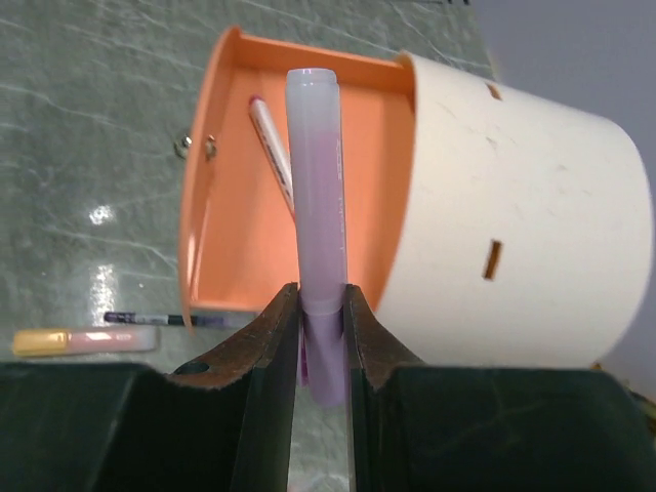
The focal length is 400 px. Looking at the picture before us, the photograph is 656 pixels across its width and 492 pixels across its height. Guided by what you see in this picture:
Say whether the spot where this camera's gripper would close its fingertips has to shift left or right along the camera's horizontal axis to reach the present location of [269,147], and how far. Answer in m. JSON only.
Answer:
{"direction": "left", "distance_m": 0.040}

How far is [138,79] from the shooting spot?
0.47m

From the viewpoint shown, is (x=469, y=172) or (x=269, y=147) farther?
(x=269, y=147)

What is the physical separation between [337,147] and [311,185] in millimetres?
14

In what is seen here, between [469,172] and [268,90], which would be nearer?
[469,172]

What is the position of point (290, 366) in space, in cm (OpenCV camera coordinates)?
(-1.1, 3.1, 10.1)

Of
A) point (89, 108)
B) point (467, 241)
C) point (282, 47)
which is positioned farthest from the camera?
point (89, 108)

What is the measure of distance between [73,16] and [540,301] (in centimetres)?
57.5

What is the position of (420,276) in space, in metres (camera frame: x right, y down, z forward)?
(0.046, 0.017, 0.217)

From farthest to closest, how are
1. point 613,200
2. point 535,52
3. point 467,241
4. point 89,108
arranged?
point 535,52 > point 89,108 > point 613,200 > point 467,241

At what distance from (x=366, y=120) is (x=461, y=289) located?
0.15m

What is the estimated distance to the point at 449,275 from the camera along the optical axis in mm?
220

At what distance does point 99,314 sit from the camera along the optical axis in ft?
1.27

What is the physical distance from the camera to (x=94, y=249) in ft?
1.32

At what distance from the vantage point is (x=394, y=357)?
0.08 meters

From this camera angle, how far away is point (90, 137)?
1.425ft

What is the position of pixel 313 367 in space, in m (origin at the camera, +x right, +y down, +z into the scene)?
(-0.008, 0.043, 0.140)

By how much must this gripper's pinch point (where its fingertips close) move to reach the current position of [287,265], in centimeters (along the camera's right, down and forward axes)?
(-2.6, -0.4, 11.3)

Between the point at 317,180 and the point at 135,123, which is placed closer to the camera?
the point at 317,180

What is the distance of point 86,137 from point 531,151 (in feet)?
1.44

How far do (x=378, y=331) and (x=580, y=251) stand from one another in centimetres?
19.1

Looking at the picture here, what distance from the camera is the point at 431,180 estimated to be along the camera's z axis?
0.21 metres

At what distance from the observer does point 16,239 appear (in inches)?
15.34

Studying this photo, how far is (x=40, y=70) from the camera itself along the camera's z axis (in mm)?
443

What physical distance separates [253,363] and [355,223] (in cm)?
20.4

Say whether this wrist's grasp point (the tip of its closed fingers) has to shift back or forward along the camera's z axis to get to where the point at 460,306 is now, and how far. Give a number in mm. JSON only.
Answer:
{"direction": "forward", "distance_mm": 79}

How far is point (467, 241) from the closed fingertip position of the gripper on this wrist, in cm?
10.6
